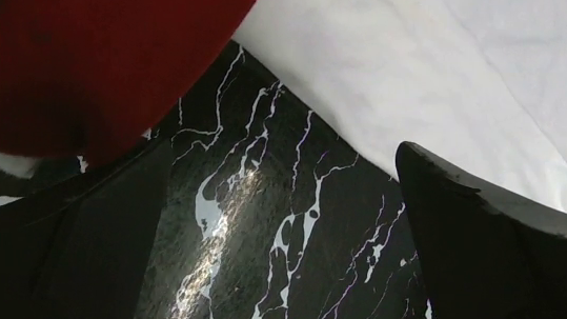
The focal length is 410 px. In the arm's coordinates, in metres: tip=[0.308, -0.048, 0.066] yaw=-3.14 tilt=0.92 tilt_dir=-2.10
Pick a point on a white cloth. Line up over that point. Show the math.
White cloth: pixel (440, 7)
Going straight down, the gripper lands at: (218, 130)
Error right in the image ≈ 0.157 m
Error up in the image ≈ 0.069 m
Image right, in the arm's axes = (cos(yaw), sin(yaw)) = (cos(-3.14), sin(-3.14)) = (-1.000, -0.002)
Image up, in the arm's axes = (-sin(yaw), cos(yaw)) = (0.002, -1.000)
Move = error right * image right + error up * image up = 0.157 * (-1.000, -0.002) + 0.069 * (0.002, -1.000) = (-0.157, -0.069) m
New position = tip + move = (0.308, -0.048) + (-0.157, -0.069) = (0.151, -0.117) m
Length of the move = sqrt((-0.157)^2 + (-0.069)^2) = 0.171 m
Lined up before moving (within 0.02 m)? 0.171 >= 0.02, so no
